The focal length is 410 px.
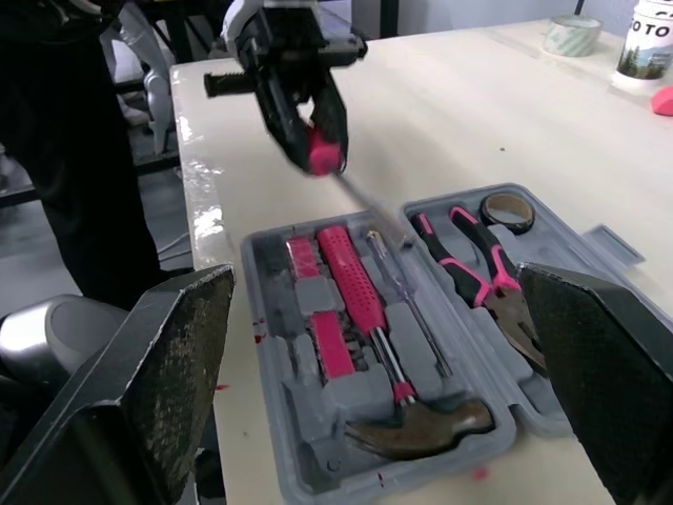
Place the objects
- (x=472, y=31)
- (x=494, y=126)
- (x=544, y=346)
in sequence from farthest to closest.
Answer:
1. (x=472, y=31)
2. (x=494, y=126)
3. (x=544, y=346)

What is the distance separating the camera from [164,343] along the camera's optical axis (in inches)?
2.55

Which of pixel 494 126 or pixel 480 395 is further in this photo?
pixel 494 126

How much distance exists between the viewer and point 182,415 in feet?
0.227

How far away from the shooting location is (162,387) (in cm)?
6.3

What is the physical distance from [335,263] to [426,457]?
0.140 metres

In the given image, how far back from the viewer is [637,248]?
31.3 centimetres

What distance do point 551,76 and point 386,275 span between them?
487 mm

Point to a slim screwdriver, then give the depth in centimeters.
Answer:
[393, 273], 29.3 centimeters

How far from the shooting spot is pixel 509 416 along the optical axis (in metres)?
0.208

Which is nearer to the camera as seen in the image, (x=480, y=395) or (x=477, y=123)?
(x=480, y=395)

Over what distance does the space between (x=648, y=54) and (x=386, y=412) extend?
580mm

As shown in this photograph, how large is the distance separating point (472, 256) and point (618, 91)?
1.408 feet

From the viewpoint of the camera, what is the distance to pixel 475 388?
222 mm

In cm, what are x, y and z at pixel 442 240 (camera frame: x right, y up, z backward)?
(7.9, 1.0, -31.6)

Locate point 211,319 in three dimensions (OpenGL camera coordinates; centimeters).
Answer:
(-2.7, -1.4, -8.7)

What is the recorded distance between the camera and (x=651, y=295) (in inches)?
10.93

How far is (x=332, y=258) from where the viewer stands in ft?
0.982
